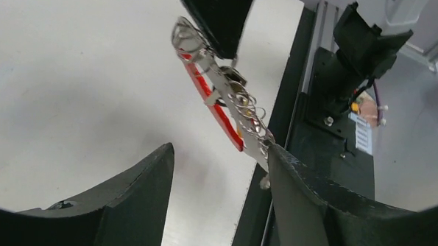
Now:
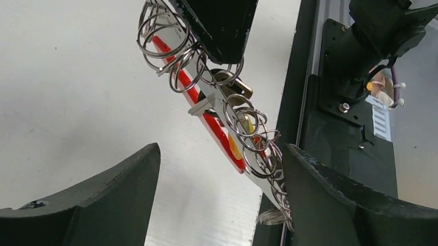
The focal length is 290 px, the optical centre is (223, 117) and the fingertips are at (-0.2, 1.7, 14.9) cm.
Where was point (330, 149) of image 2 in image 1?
[314, 155]
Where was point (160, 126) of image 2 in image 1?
[175, 117]
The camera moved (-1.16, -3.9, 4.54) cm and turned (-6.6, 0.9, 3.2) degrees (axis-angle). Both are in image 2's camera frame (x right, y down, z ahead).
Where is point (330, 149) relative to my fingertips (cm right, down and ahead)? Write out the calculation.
Match in image 1: (314, 155)
Lens distortion: small
Corrected for the turn = (314, 155) rotated by (6.6, -0.9, -3.2) degrees = (309, 116)
Shift in y = 116 - 149 = -33 px
Pixels from centre = 116 - 117 = -1 px
Depth = (focal length * move down - pixels from centre * move ahead) / shift = (290 * (-3.9) - (-1) * 4.54) / (-33) = (-1131 - (-4.54)) / (-33) = -1126.46 / (-33) = 34.1 cm
Right of the camera ≈ 12.8 cm
Down from the camera ≈ 3.8 cm
Offset = (right, down, depth) - fingertips = (12.8, 3.8, 34.1) - (-0.2, 1.7, 14.9) = (13.0, 2.1, 19.2) cm
Between the fingers? no
